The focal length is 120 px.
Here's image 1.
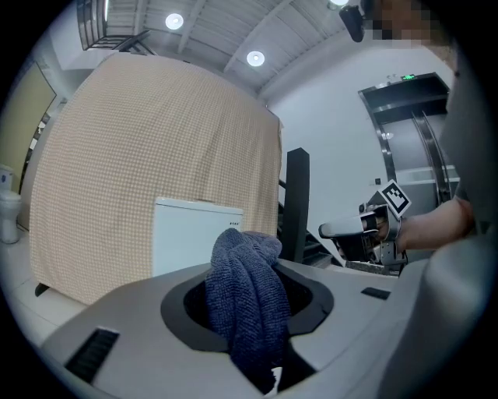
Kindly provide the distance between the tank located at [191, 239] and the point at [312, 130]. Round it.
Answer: 261 cm
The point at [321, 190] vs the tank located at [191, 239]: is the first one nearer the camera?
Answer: no
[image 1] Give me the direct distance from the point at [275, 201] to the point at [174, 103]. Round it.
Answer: 107 cm
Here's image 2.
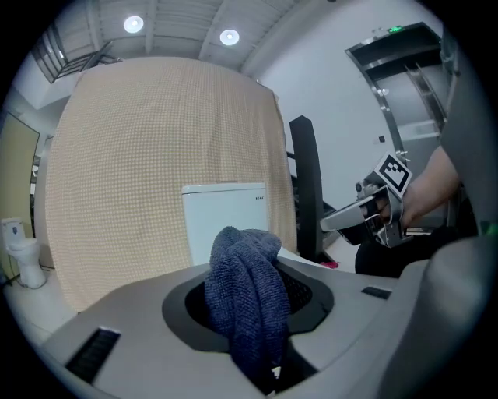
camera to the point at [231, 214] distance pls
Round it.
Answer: 44 cm
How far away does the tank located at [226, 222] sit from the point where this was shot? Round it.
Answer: 43 cm
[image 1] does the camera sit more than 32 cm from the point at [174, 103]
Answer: yes
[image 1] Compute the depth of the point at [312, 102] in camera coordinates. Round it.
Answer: 197 cm
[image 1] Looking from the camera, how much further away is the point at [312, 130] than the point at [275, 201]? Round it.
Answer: 96 cm
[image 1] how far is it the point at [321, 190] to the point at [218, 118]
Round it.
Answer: 182 cm
